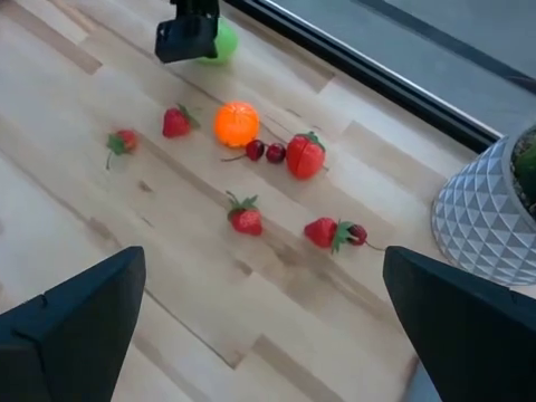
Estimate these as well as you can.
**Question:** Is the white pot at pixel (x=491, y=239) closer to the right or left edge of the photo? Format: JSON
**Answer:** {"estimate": "right"}

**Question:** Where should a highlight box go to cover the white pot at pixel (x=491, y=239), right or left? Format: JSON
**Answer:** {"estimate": "right"}

